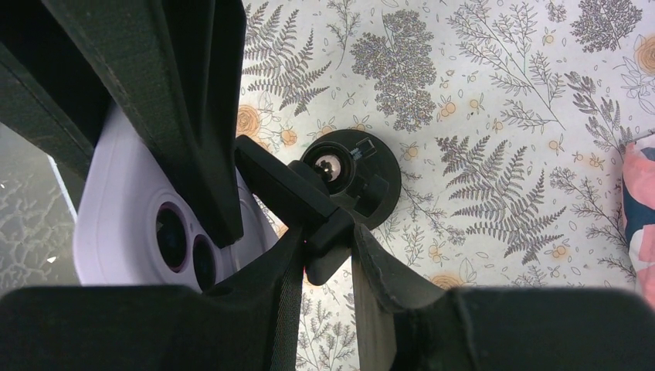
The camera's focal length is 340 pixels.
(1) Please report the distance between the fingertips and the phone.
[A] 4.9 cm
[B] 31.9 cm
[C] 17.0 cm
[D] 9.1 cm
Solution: D
